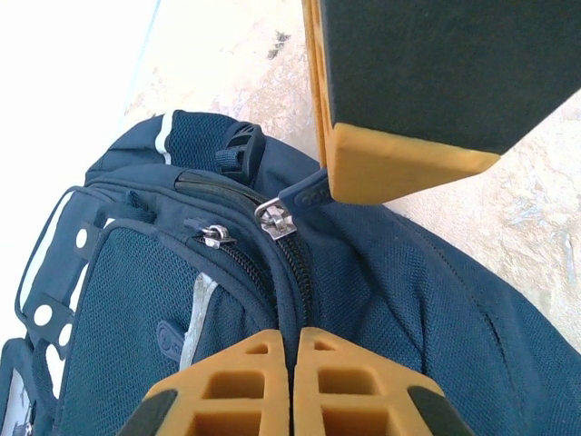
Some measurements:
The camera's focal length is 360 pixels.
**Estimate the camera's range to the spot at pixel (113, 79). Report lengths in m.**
0.558 m

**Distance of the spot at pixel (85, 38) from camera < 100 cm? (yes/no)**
yes

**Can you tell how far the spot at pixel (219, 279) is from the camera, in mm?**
123 mm

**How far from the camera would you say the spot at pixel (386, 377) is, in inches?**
2.6 in

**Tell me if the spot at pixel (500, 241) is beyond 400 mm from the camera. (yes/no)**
no

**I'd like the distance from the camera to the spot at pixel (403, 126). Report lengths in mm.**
66 mm

